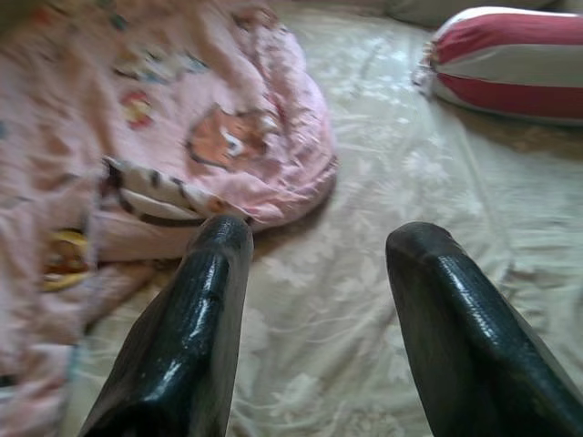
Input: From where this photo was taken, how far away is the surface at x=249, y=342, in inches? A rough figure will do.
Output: Roughly 15 inches
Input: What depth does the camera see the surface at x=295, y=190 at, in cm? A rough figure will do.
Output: Roughly 50 centimetres
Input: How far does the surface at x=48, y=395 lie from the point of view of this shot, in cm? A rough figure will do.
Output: Roughly 32 centimetres
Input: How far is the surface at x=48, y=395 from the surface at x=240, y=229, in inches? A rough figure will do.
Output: Roughly 13 inches
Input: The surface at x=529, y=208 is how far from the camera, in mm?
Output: Roughly 595 millimetres
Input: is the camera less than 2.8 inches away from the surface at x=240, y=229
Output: Nope
